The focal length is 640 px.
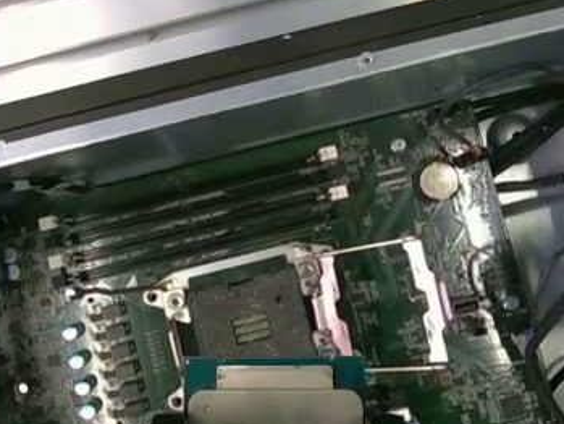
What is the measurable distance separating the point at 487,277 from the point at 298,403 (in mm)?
213

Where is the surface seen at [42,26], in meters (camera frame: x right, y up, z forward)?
(-0.140, 0.108, 0.362)

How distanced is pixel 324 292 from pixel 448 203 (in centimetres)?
8.2

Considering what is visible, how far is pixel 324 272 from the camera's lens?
0.330 meters

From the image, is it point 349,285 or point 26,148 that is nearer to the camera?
point 26,148

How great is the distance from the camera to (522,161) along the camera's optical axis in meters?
0.365

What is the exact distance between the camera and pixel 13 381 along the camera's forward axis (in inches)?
12.91

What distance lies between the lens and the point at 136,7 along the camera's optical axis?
1.199ft

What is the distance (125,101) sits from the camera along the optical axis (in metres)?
0.191

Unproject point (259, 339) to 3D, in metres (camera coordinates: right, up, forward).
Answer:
(-0.012, -0.066, 0.334)

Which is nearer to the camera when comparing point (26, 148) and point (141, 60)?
point (26, 148)

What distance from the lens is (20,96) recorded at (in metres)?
0.358

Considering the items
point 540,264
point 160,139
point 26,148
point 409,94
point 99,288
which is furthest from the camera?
point 540,264

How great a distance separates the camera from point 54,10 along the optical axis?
1.191 ft

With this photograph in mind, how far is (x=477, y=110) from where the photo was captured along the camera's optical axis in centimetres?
36.3

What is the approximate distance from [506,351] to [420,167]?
10.6 centimetres

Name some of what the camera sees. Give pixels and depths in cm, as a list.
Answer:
- green motherboard (31, 285): 33.2 cm
- thin silver cpu cover (332, 305): 32.9 cm

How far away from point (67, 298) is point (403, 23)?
227 millimetres
